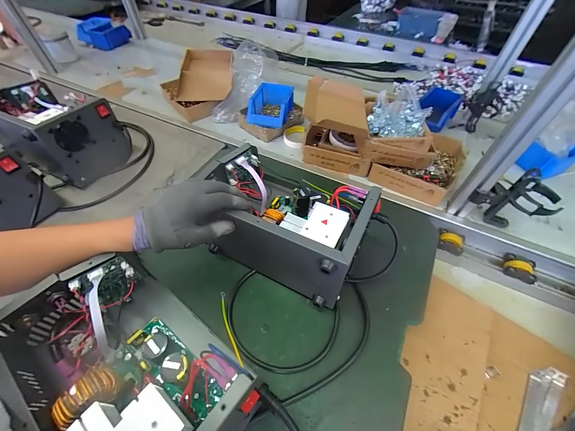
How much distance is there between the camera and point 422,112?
65.3 cm

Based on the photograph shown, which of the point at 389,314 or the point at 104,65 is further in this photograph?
the point at 104,65

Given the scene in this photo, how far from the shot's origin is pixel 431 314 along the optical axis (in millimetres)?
516

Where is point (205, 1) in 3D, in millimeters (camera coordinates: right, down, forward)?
(-512, -1341, 1606)

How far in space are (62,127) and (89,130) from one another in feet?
0.175

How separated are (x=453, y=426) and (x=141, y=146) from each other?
3.128ft

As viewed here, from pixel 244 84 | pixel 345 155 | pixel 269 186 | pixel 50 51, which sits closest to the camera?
pixel 269 186

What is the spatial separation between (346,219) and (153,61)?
1.242 metres

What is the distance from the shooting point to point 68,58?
1024mm

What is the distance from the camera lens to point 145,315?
0.390m

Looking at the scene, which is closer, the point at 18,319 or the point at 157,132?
the point at 18,319

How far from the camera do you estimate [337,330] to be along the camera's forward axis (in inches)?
17.08

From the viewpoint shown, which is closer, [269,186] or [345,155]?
[269,186]

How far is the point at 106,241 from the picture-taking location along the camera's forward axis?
0.343m

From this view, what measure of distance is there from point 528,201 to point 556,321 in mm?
264

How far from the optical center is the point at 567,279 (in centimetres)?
54.2

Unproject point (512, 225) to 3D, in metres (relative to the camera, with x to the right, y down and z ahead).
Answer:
(0.510, 0.022, 0.581)

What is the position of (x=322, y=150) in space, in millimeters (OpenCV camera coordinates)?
(93, -168, 669)

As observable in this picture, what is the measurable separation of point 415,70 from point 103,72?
142.1 cm

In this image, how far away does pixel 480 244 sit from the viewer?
0.592 metres

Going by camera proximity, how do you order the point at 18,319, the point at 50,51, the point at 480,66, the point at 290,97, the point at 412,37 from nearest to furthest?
the point at 18,319 < the point at 290,97 < the point at 50,51 < the point at 480,66 < the point at 412,37

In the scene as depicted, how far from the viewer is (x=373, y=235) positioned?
0.559 metres

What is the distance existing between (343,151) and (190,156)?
424 millimetres
